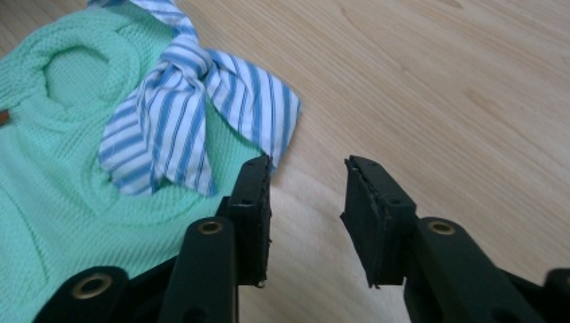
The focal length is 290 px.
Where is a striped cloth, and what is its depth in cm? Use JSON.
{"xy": [153, 147], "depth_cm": 13.2}
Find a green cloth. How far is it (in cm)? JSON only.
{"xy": [75, 226], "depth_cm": 13.4}
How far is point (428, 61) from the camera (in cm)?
16.9
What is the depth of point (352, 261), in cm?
13.2
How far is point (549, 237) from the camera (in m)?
0.132
